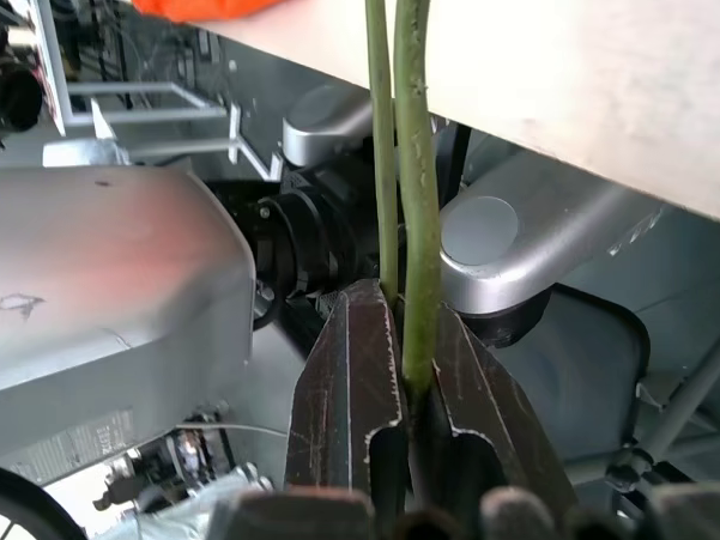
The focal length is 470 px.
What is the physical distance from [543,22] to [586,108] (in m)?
0.031

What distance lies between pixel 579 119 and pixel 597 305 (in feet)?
1.503

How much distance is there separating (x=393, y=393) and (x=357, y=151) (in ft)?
1.326

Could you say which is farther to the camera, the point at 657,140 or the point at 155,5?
the point at 155,5

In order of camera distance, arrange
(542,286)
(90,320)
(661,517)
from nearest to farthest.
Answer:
(661,517) → (90,320) → (542,286)

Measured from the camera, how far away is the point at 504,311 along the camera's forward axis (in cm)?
32.8

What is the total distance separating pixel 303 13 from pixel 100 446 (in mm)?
248

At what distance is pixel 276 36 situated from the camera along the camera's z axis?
0.255 m

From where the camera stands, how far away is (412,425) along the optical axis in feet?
0.216

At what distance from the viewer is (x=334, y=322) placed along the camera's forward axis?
0.248ft

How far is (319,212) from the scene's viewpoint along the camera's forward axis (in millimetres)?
346

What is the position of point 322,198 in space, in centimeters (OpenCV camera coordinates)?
(-2.8, -5.4, 35.5)

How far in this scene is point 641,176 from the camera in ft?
0.425

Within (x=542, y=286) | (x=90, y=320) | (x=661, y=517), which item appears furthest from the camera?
(x=542, y=286)

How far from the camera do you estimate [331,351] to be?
0.070m

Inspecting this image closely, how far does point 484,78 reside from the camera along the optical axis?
0.539 feet

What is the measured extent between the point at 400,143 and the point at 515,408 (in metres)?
0.038

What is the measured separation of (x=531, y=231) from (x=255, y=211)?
189 mm

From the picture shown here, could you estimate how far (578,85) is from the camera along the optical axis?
14.0 centimetres

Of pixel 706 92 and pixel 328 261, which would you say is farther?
pixel 328 261

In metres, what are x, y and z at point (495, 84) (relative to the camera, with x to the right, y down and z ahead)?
(0.046, -0.064, 0.161)

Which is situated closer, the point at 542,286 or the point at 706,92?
the point at 706,92

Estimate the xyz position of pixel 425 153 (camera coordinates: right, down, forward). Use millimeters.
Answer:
(8, -15, 60)
